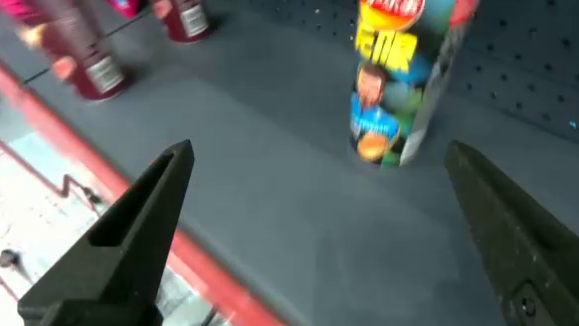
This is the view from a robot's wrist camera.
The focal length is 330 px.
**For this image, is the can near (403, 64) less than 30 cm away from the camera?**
yep

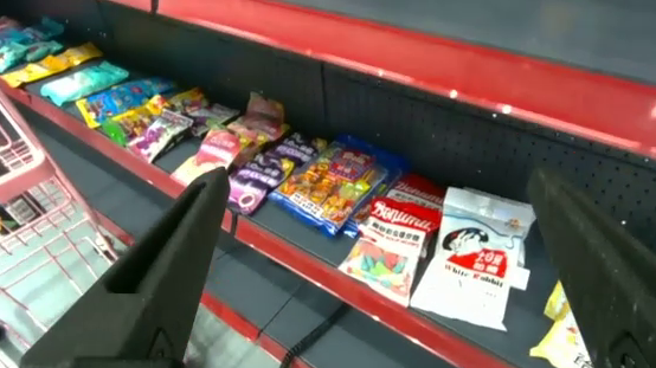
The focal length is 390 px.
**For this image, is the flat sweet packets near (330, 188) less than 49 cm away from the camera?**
nope

